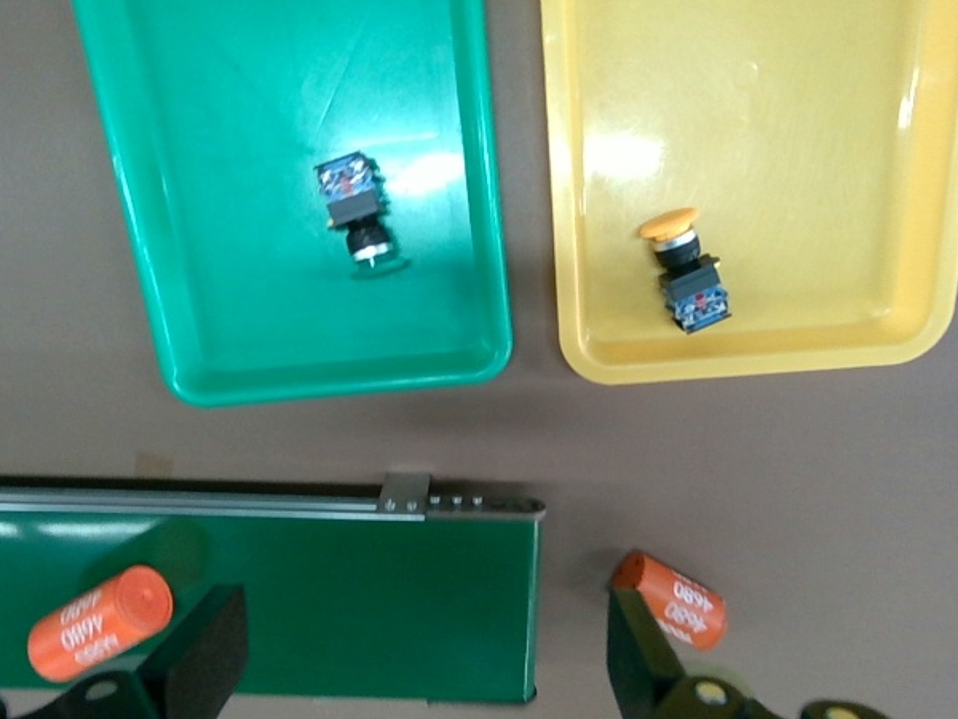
Work out how far the gripper fingertips are from the orange cap near <126, 609>. Write numbers in words.
thirty-five centimetres
To aim at the green tray near <230, 93>, where should the TCP go, across and up or down? Write numbers in words.
left by fifteen centimetres; up by twenty-two centimetres
Along the tool's pointing axis, how far past the tip is the green tray near <230, 93>? Write numbers in words.
twenty-eight centimetres
